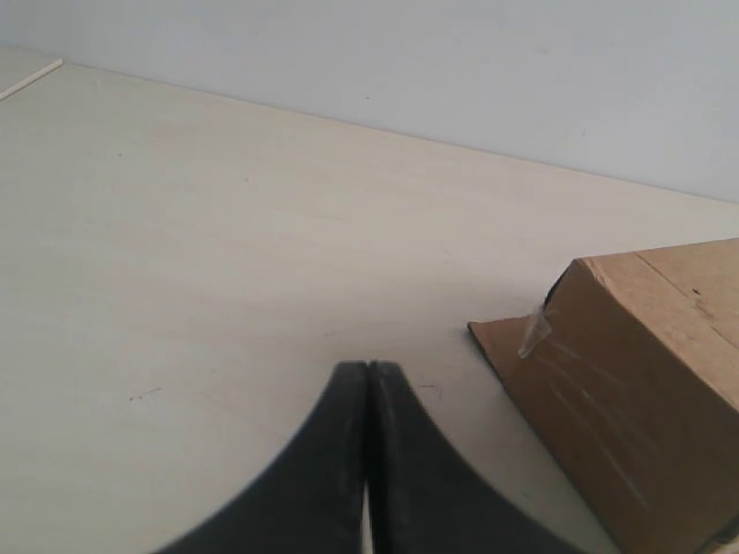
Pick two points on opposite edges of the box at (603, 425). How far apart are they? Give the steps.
Real size ≈ 14.1 cm
Edges: (603, 256), (603, 523)
Apparent size = 523 - 256 = 267 px
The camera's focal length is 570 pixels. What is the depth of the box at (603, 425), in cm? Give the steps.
Distance from the camera = focal length × real size / apparent size = 570 × 14.1 / 267 = 30.1 cm
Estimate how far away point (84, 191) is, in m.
0.470
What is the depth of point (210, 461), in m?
0.295
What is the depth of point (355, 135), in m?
0.660
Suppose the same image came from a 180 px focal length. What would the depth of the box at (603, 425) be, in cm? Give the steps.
Distance from the camera = focal length × real size / apparent size = 180 × 14.1 / 267 = 9.5 cm
